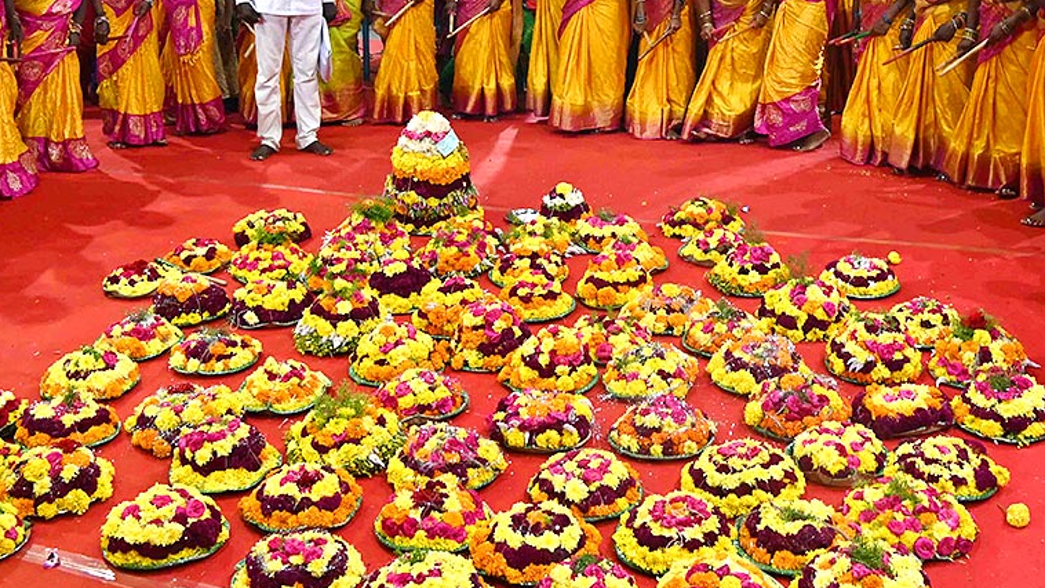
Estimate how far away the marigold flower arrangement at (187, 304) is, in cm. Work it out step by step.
Endpoints: (153, 301), (231, 301)
True span ≈ 32.7 cm
Span in the image = 231 − 153 = 78 px
Focal length ≈ 1250 px
Depth = focal length × true span ÷ span in the image = 1250 × 32.7 ÷ 78 = 524.0 cm
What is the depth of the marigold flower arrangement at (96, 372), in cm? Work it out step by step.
Endpoints: (46, 369), (140, 379)
True span ≈ 34.1 cm
Span in the image = √((140 − 46)² + (379 − 369)²) = 95 px
Depth = focal length × true span ÷ span in the image = 1250 × 34.1 ÷ 95 = 448.7 cm
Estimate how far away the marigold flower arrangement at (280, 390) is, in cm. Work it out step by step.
Endpoints: (241, 383), (327, 391)
True span ≈ 30.5 cm
Span in the image = √((327 − 241)² + (391 − 383)²) = 86 px
Depth = focal length × true span ÷ span in the image = 1250 × 30.5 ÷ 86 = 443.3 cm
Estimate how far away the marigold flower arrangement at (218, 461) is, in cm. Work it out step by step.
Endpoints: (171, 457), (281, 457)
True span ≈ 34.4 cm
Span in the image = 281 − 171 = 110 px
Depth = focal length × true span ÷ span in the image = 1250 × 34.4 ÷ 110 = 390.9 cm
